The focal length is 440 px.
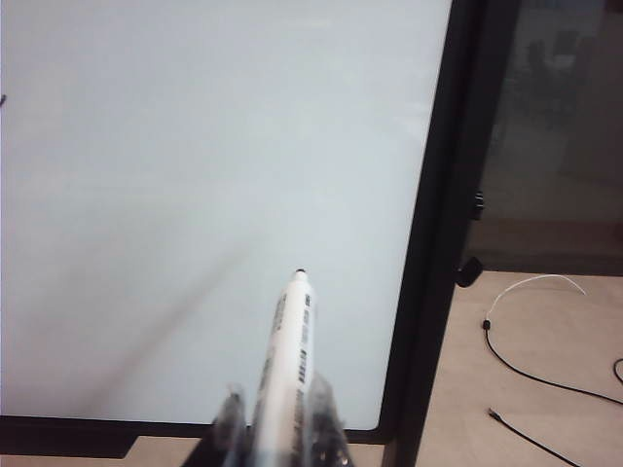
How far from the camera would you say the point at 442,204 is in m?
0.30

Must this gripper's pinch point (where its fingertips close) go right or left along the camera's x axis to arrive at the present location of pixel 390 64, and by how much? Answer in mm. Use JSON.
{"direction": "right", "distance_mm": 54}

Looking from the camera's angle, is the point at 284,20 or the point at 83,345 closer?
the point at 284,20

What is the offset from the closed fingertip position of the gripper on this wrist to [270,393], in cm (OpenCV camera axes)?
(-0.2, 0.1, 0.8)

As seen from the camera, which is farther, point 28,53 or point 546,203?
point 546,203

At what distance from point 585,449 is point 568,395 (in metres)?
0.22

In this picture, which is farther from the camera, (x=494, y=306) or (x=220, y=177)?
(x=494, y=306)

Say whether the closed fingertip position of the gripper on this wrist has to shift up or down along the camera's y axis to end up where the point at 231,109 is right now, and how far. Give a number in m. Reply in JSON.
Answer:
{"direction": "up", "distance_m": 0.115}

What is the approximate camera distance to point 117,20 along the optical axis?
262mm

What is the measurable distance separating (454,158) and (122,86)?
0.21 meters

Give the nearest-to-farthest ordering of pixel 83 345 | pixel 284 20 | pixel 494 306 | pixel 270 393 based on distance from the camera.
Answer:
pixel 270 393 < pixel 284 20 < pixel 83 345 < pixel 494 306

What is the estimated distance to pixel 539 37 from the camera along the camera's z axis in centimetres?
171.5

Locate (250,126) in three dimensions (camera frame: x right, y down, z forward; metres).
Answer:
(-0.043, -0.068, 0.287)

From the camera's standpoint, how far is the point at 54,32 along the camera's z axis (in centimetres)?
26.3

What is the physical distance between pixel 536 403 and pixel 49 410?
53.67 inches

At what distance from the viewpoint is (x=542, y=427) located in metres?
1.25

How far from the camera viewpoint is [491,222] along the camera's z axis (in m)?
2.05

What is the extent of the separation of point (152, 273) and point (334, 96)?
182 millimetres

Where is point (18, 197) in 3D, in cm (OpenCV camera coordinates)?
(-20.3, -2.4, 30.2)

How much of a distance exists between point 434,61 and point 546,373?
1499 millimetres

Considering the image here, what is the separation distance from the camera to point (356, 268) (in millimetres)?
329

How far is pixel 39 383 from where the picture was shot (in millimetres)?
362

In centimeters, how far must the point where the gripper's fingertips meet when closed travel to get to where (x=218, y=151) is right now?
22.4

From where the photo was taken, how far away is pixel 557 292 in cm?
199.7

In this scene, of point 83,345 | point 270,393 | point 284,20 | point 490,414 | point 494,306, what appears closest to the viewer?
point 270,393

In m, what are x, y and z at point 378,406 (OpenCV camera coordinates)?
(0.052, 0.149, 0.380)

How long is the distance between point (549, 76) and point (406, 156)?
5.931 ft
